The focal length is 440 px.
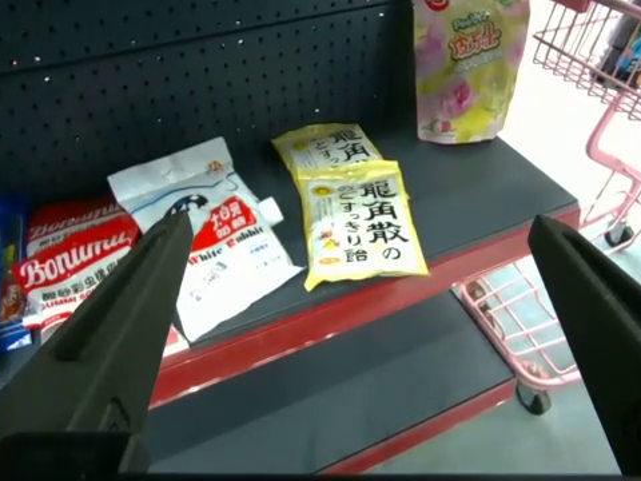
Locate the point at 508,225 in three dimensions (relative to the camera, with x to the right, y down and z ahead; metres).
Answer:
(0.231, -0.018, 0.533)

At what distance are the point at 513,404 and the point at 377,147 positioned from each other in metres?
0.624

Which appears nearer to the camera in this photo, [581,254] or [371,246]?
[581,254]

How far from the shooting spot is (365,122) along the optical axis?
2.264 feet

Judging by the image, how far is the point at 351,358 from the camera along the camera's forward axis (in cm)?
84.0

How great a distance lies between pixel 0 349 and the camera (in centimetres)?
42.5

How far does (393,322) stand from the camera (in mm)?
892

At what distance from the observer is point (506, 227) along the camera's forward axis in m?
0.530

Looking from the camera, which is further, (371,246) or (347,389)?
(347,389)

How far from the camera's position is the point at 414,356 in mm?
843

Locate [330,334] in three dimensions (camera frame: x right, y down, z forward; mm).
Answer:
(11, 104, 477)

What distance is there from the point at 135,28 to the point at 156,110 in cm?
9.8

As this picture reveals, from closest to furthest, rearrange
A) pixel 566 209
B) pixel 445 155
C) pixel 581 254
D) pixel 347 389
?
pixel 581 254
pixel 566 209
pixel 445 155
pixel 347 389

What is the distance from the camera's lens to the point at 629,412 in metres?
0.083

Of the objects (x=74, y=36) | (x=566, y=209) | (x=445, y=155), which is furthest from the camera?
(x=445, y=155)

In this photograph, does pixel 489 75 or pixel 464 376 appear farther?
pixel 464 376

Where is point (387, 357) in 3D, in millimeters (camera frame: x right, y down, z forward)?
(131, 227, 840)

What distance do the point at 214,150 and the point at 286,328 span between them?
24.0 cm

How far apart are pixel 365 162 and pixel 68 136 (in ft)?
1.210

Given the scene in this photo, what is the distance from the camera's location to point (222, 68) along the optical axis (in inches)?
21.95

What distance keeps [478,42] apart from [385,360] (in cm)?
56.6

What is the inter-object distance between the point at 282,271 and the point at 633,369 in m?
0.402

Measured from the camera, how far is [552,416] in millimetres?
880
